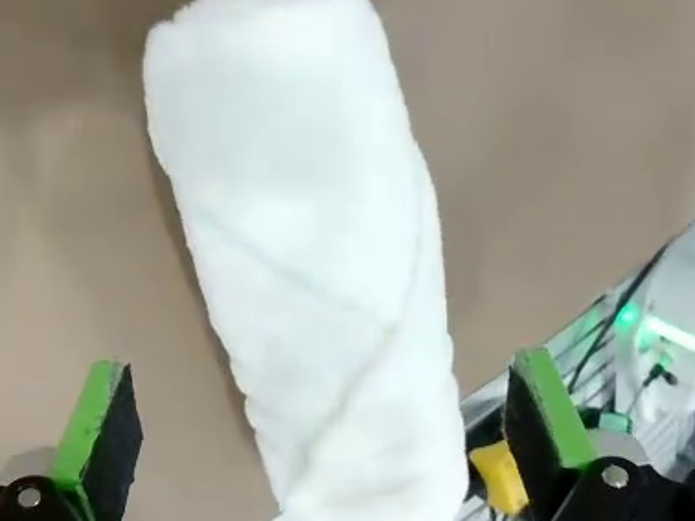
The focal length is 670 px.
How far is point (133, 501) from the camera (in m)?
0.261
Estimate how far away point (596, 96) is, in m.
0.373
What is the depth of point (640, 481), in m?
0.092
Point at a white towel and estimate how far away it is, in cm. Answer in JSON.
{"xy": [304, 251], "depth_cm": 20.3}
